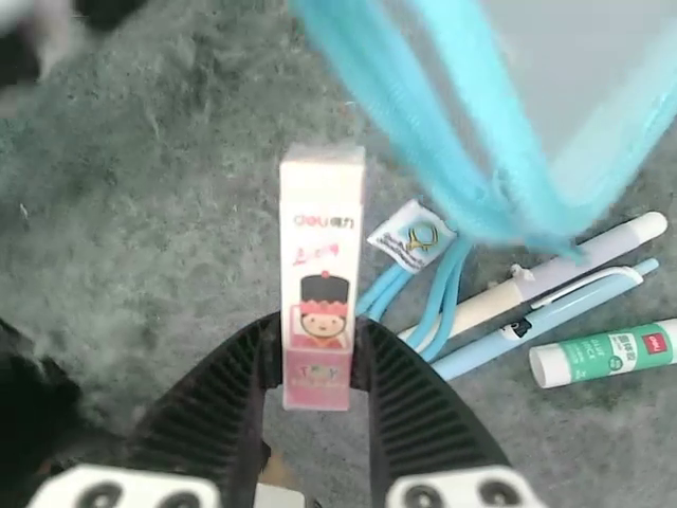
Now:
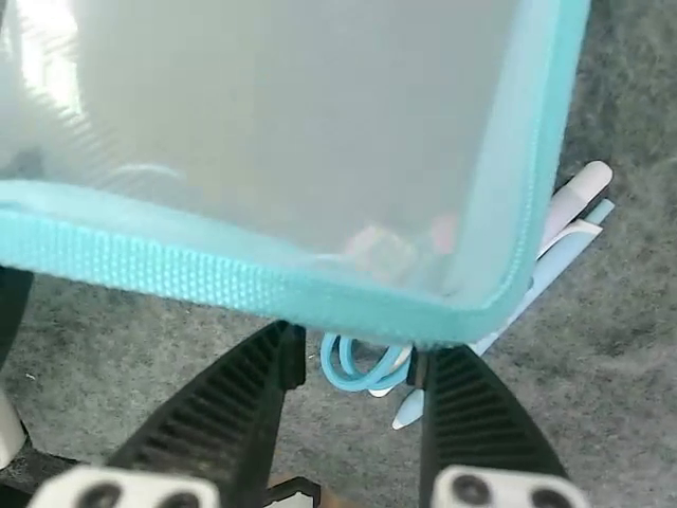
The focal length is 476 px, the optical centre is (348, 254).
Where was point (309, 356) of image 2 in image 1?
hidden
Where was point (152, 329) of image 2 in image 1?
[187, 211]
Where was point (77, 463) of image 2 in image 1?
[18, 330]
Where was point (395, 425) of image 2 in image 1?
hidden
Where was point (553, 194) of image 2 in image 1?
[612, 227]
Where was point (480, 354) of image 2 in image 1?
[491, 354]
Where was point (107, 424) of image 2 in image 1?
[79, 297]
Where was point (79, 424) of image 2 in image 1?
[46, 287]
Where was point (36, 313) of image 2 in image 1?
[68, 144]
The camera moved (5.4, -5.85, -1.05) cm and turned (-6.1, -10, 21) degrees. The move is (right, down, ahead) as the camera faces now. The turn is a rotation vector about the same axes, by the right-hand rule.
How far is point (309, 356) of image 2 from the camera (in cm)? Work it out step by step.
Same point in image 1: hidden, so can't triangulate
Estimated depth ≈ 23.7 cm
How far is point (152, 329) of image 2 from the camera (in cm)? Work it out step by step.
Same point in image 1: (187, 211)
Lens distortion: small
Without the rotation = (187, 211) rotated by (6.1, 10, -21) degrees = (259, 207)
Shift in y = 207 − 329 = -122 px
Pixels from centre = 207 − 254 = -47 px
Depth = (focal length × move down − pixels from centre × move ahead) ÷ shift = (476 × (-5.85) − (-47) × (-1.05)) ÷ (-122) = (-2784.6 − 49.35) ÷ (-122) = -2833.95 ÷ (-122) = 23.2 cm
